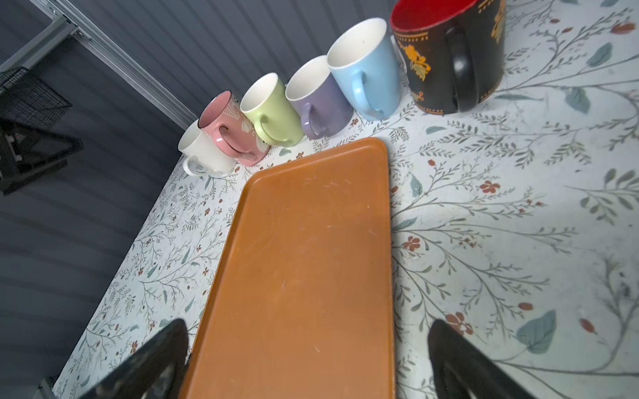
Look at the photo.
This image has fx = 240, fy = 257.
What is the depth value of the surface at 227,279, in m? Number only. 0.368
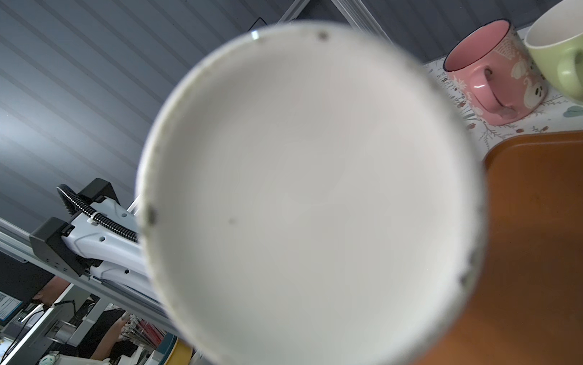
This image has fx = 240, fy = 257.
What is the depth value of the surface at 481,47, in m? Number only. 0.350
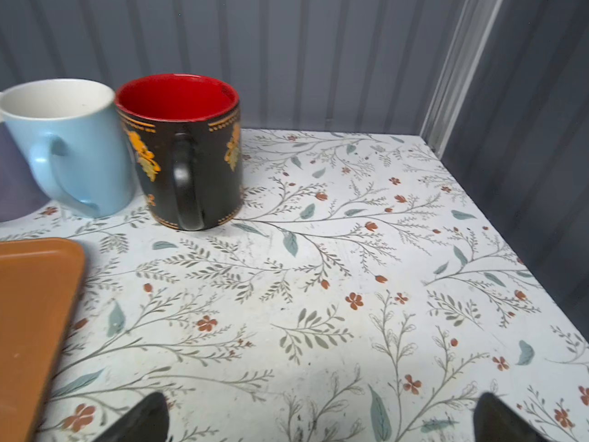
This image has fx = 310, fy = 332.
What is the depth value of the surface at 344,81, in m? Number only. 0.508
